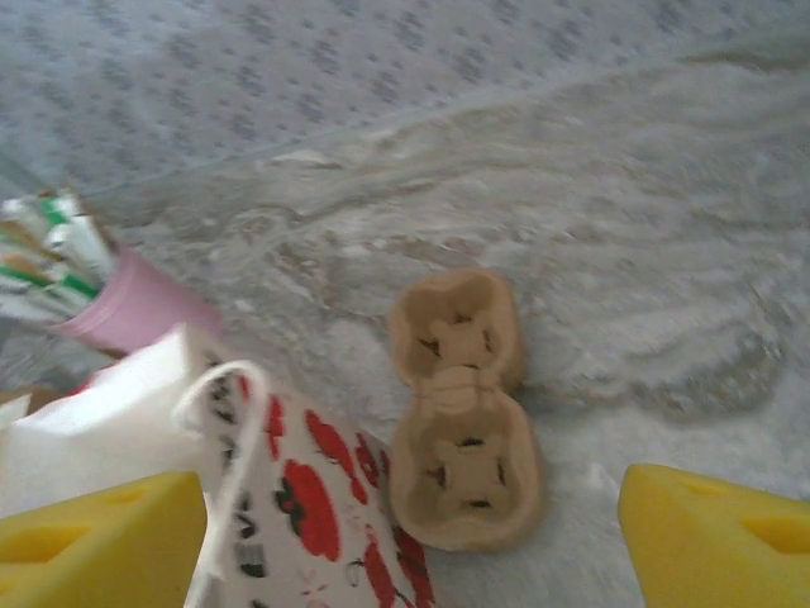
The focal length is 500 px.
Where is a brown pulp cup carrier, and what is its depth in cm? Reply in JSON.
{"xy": [462, 419], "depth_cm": 37.4}
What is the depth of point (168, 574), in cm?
8.2
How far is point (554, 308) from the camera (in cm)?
46.9
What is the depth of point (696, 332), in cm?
41.4
